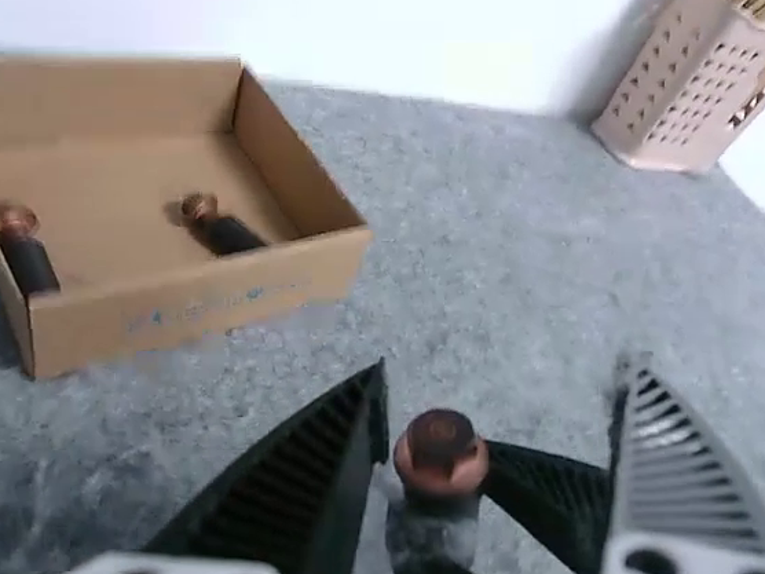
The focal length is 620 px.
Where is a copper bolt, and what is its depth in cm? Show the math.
Position in the image: (442, 460)
Edge pixels: (394, 452), (487, 452)
Apparent span = 487 − 394 = 93 px
Physical span ≈ 1.9 cm
Depth = focal length × physical span ÷ apparent span = 620 × 1.9 ÷ 93 = 12.7 cm
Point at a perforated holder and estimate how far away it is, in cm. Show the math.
Position in the image: (712, 68)
Edge pixels: (653, 169), (748, 17)
Apparent span = √((748 − 653)² + (169 − 17)²) = 179 px
Physical span ≈ 15.3 cm
Depth = focal length × physical span ÷ apparent span = 620 × 15.3 ÷ 179 = 53.0 cm
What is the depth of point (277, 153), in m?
0.35
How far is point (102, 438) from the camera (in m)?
0.24
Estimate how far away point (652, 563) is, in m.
0.07
